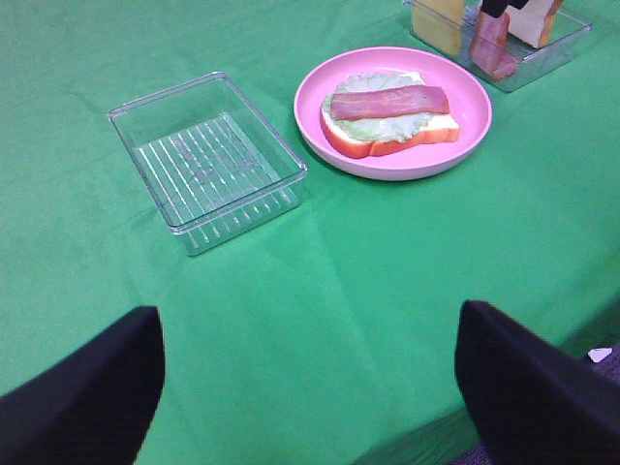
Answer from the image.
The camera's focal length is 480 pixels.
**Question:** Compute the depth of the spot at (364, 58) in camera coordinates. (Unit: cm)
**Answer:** About 58.2 cm.

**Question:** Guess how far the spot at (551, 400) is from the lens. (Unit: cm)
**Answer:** About 8.0 cm.

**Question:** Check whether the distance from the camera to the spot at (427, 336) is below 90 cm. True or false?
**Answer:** True.

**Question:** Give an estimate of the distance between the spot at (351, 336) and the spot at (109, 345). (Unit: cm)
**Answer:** About 30.4 cm.

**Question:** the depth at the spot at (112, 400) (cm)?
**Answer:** About 9.2 cm.

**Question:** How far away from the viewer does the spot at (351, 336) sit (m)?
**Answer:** About 0.381 m.

